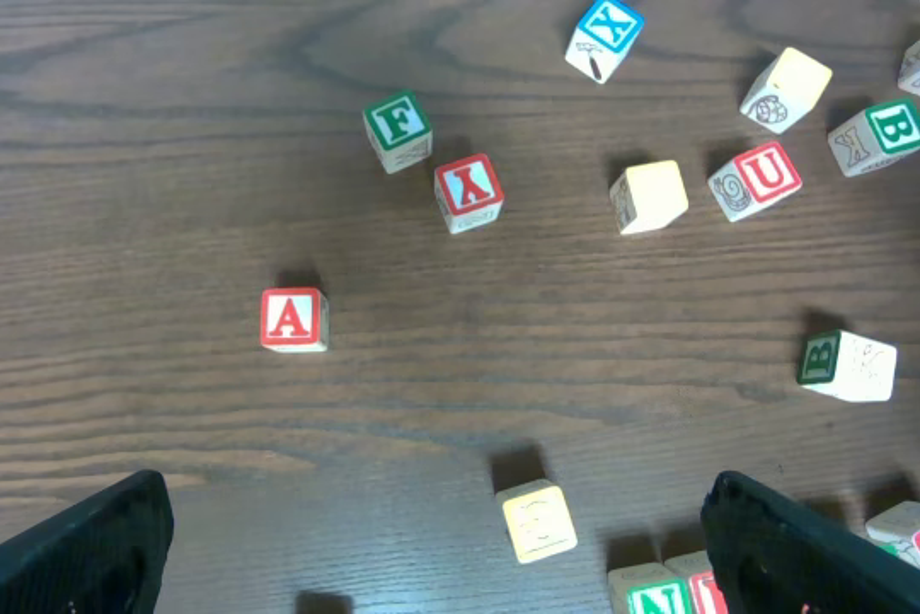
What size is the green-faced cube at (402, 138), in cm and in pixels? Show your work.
True span: about 3.8 cm
Edge pixels: (385, 101), (414, 163)
Span in pixels = sqrt((414 - 385)^2 + (163 - 101)^2) = 68 px
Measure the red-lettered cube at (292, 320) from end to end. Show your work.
True span: about 3.4 cm
Edge pixels: (261, 320), (327, 320)
Span in pixels = 327 - 261 = 66 px
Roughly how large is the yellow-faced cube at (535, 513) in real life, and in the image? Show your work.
True span: about 3.4 cm
Edge pixels: (526, 485), (549, 555)
Span in pixels = sqrt((549 - 526)^2 + (555 - 485)^2) = 74 px
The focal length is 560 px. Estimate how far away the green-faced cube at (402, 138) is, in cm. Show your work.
Depth = focal length * true span / span in pixels = 560 * 3.8 / 68 = 31.3 cm
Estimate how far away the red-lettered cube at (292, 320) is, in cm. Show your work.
Depth = focal length * true span / span in pixels = 560 * 3.4 / 66 = 28.8 cm
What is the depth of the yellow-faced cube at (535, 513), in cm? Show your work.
Depth = focal length * true span / span in pixels = 560 * 3.4 / 74 = 25.7 cm
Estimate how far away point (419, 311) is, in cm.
32.0
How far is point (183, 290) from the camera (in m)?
0.32
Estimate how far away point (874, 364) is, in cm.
28.6
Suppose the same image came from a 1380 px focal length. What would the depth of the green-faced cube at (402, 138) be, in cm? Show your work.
Depth = focal length * true span / span in pixels = 1380 * 3.8 / 68 = 77.1 cm
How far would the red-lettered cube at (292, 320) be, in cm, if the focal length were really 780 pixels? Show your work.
Depth = focal length * true span / span in pixels = 780 * 3.4 / 66 = 40.2 cm
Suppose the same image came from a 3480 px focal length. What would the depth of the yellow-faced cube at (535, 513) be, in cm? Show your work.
Depth = focal length * true span / span in pixels = 3480 * 3.4 / 74 = 159.9 cm
